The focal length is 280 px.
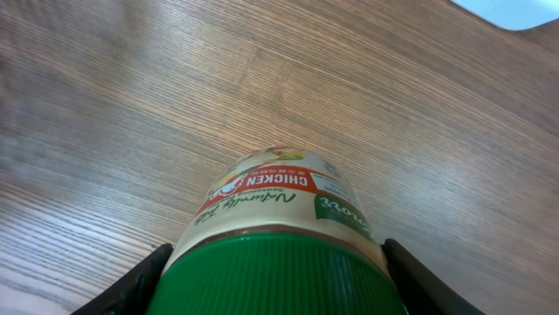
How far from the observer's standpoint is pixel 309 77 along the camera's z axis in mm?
279

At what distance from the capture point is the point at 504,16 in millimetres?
258

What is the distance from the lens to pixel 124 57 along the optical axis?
265 mm

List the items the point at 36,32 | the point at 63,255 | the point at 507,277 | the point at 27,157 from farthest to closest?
the point at 507,277, the point at 63,255, the point at 27,157, the point at 36,32

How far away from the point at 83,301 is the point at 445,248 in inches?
16.91

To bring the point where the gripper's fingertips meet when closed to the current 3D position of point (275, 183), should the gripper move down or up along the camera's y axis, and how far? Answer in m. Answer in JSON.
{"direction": "up", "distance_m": 0.026}

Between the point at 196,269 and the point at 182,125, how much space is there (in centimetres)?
24.1

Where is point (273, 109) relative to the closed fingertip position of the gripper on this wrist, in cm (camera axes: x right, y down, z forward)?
(-0.5, -8.2, 18.9)

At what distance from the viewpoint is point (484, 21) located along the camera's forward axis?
274 millimetres

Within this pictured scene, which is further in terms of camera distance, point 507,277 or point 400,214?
point 507,277

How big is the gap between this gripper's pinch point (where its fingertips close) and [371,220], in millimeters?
251

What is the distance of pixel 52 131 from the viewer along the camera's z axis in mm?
277

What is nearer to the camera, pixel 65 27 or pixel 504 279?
pixel 65 27

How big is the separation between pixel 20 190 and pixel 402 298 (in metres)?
0.371

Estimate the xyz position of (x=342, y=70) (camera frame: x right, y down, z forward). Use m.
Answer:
(0.062, -0.086, 0.279)

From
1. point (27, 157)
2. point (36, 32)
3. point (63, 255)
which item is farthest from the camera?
point (63, 255)

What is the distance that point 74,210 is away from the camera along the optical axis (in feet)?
0.979

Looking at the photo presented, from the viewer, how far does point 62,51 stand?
0.855 feet

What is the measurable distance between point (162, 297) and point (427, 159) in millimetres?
307

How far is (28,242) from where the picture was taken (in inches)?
11.99

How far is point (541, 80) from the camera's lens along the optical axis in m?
0.292

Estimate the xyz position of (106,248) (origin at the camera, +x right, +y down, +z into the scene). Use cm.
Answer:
(-19.3, 9.9, 31.1)

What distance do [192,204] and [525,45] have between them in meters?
0.378

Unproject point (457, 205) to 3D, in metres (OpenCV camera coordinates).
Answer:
(0.202, 0.054, 0.321)

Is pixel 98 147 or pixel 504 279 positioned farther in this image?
pixel 504 279

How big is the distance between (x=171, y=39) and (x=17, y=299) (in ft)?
1.120

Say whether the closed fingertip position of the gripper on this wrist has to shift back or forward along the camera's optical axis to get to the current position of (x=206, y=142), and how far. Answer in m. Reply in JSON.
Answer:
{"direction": "forward", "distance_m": 0.193}
